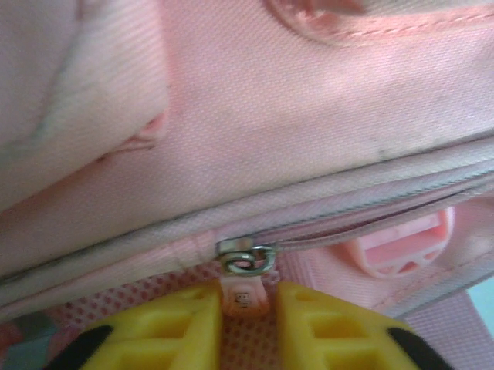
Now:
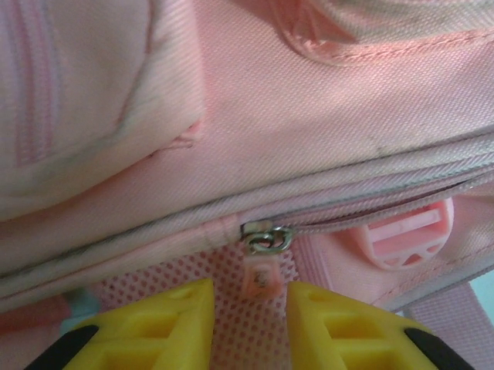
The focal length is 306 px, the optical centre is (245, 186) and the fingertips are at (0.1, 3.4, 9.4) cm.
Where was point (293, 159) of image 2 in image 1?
[281, 165]
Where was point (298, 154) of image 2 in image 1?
[287, 159]
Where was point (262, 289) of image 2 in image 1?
[245, 309]
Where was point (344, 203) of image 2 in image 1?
[338, 216]
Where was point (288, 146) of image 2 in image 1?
[275, 148]
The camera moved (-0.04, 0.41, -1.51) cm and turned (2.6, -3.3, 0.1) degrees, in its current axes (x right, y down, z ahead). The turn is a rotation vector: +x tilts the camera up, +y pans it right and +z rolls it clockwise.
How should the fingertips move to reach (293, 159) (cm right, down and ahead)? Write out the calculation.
In image 1: (281, 165)
Lens distortion: too large to triangulate
Estimated depth: about 8.3 cm
Right of the camera = (x - centre x) * depth / focal length = (293 - 245) * 8.3 / 306 = 1.3 cm
Down from the camera = (y - centre y) * depth / focal length = (159 - 186) * 8.3 / 306 = -0.7 cm
Offset = (right, down, depth) - fingertips = (1.3, -0.7, 8.3) - (0.1, 3.4, 9.4) = (1.2, -4.1, -1.1) cm
Would the fingertips close on that exact spot? no
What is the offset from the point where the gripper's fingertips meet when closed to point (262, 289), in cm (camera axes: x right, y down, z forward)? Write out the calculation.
In image 1: (245, 309)
Lens distortion: small
With the camera's turn undone = (245, 309) rotated by (-2.6, 3.3, -0.1) degrees = (263, 326)
Parallax in y = 326 - 289 = 37 px
Pixels from centre = 326 - 186 = 140 px
Depth = (focal length * move down - pixels from centre * move ahead) / parallax = (306 * 0.41 - 140 * (-1.51)) / 37 = (125.46 - (-211.4)) / 37 = 336.86 / 37 = 9.1 cm
Right of the camera = (x - centre x) * depth / focal length = (262 - 245) * 9.1 / 306 = 0.5 cm
Down from the camera = (y - centre y) * depth / focal length = (289 - 186) * 9.1 / 306 = 3.1 cm
Offset = (right, down, depth) - fingertips = (0.5, 3.1, 9.1) - (0.1, 3.4, 9.4) = (0.4, -0.3, -0.3) cm
Would the fingertips close on that exact spot? yes
